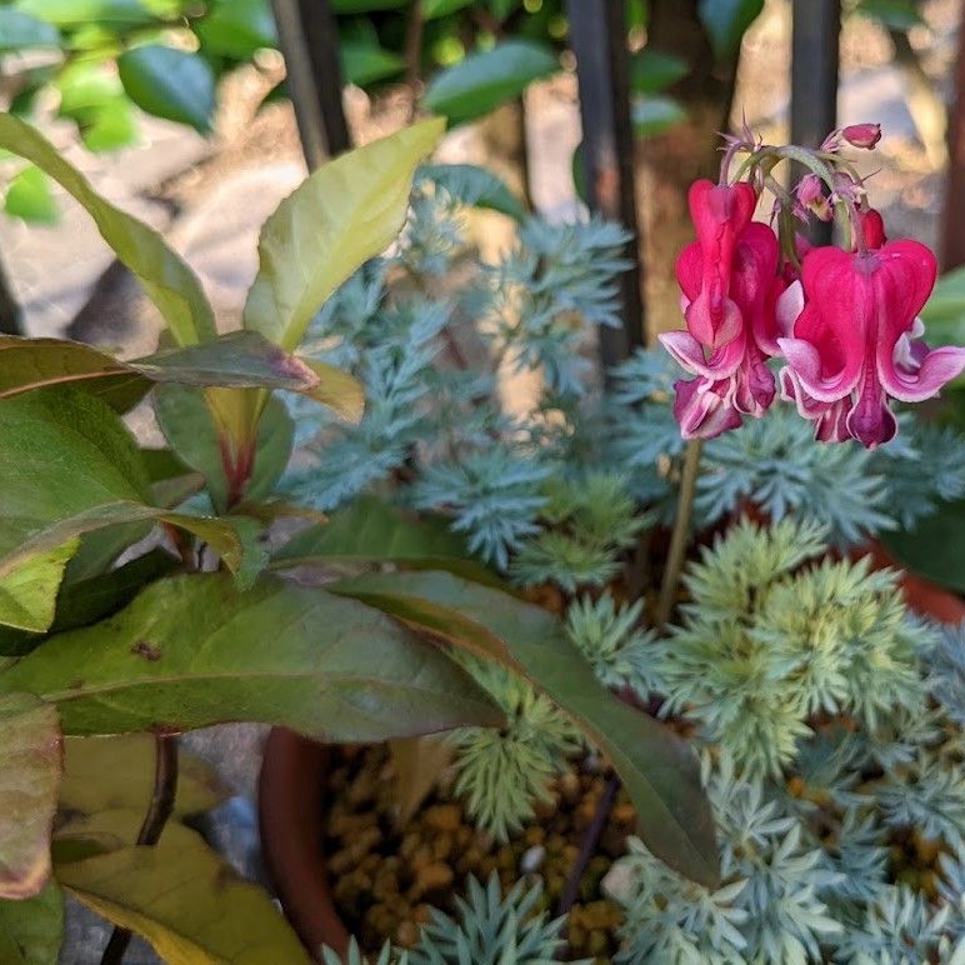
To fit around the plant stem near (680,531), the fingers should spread 0.1 inches.
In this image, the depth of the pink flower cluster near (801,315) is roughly 10.5 inches.
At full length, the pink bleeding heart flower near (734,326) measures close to 1.5 inches.
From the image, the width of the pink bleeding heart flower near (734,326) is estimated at 0.7 inches.
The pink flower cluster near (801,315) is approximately 1.8 inches in width.
